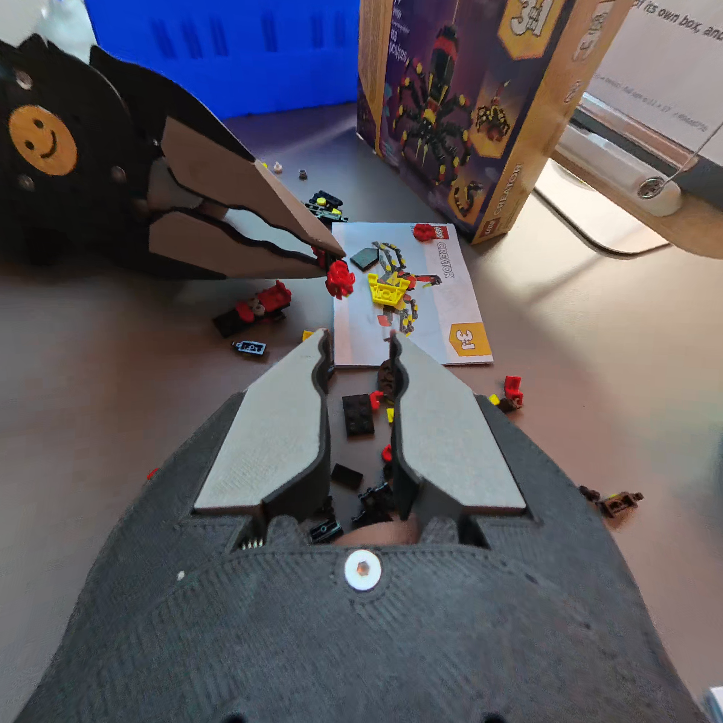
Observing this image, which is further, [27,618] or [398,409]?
[27,618]

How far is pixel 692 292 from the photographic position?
236 mm

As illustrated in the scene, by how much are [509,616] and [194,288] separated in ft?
0.798

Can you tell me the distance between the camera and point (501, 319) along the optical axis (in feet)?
0.711

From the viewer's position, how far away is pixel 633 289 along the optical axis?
0.775 ft

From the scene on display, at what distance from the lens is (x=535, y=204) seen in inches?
11.13

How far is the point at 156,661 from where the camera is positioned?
0.040 metres

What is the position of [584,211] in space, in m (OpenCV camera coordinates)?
(0.201, -0.135, 0.273)

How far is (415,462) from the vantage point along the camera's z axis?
72 millimetres

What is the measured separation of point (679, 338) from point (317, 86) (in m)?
0.414

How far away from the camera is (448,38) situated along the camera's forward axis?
0.630ft

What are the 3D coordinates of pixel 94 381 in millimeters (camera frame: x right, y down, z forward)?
(-160, 12, 182)

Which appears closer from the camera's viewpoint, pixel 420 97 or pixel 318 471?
pixel 318 471

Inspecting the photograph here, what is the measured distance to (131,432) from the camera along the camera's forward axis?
0.169 meters

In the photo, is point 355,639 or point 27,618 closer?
point 355,639

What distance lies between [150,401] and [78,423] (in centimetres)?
3.8

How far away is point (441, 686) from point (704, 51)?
30.5cm
